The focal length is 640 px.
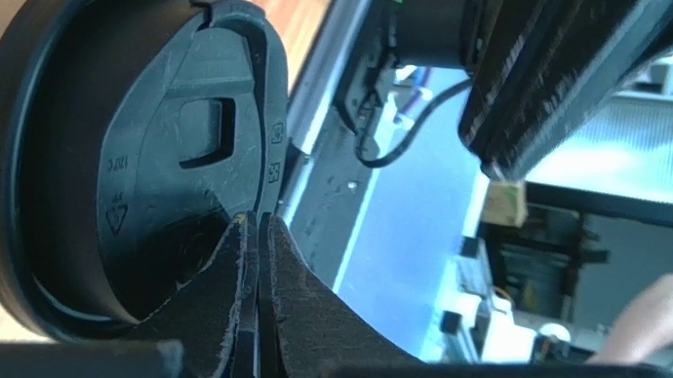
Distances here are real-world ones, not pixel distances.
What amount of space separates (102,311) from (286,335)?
0.054m

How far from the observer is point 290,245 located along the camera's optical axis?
0.396 feet

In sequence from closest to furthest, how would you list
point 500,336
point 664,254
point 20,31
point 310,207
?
point 20,31
point 310,207
point 500,336
point 664,254

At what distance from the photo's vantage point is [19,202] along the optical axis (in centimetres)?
10.4

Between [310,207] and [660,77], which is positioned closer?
[310,207]

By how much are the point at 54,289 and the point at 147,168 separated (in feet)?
0.093

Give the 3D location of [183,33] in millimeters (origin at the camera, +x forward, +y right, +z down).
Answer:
(112, -28, -29)

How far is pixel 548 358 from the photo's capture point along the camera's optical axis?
42.15 inches

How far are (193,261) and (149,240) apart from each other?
0.68 inches

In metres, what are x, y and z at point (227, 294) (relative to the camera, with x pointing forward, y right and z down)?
(0.094, -0.016, 0.016)

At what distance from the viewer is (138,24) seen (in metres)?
0.111

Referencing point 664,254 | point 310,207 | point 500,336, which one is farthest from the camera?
point 664,254

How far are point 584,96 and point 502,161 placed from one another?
0.016 meters

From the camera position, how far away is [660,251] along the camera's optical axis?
4367 millimetres

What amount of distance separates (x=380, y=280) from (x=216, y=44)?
491 mm

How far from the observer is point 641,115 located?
4.488m

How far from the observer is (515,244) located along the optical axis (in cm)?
487.8

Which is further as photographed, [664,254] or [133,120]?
[664,254]

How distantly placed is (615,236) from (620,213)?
0.170 meters

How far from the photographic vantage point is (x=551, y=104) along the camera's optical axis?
0.323 ft

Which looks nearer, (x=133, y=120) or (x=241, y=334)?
(x=241, y=334)

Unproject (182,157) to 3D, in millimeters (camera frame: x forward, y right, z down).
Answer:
(126, -31, -6)

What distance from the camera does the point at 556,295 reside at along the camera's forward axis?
4.806 m
